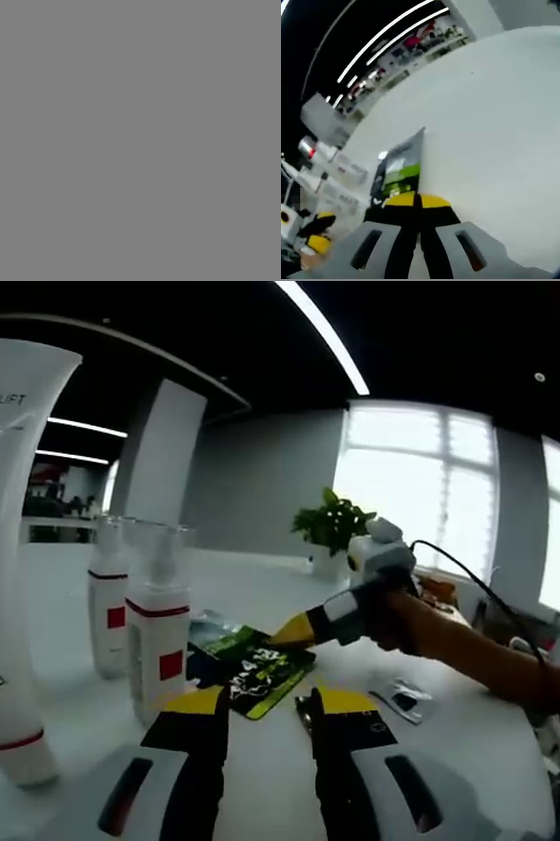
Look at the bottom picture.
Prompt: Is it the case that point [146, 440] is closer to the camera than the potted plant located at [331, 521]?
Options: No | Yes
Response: No

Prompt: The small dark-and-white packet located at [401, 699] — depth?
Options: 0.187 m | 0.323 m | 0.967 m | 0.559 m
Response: 0.187 m

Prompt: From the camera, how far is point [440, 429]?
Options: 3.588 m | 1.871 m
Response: 1.871 m

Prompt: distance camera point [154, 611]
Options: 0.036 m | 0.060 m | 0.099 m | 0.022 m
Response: 0.099 m

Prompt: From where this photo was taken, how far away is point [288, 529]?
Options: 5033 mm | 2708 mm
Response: 2708 mm

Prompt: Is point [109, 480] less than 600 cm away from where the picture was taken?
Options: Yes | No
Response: Yes

